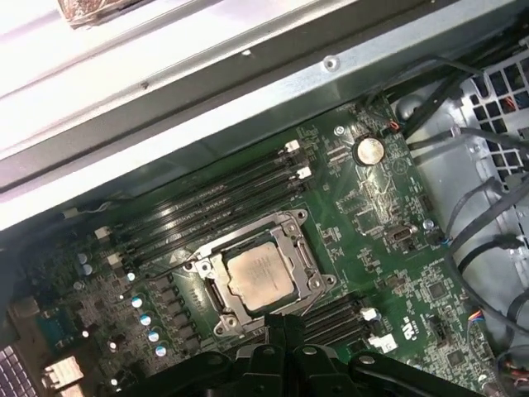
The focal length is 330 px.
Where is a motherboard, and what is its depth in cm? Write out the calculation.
Location: (311, 223)
Opposite edges: (96, 378), (442, 234)
Span in the image = √((442 − 96)² + (378 − 234)²) = 375 px
True span ≈ 29.3 cm
Depth = focal length × true span / span in the image = 330 × 29.3 / 375 = 25.8 cm
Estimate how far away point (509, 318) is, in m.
0.26
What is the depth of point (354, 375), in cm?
10.7
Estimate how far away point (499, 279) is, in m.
0.28
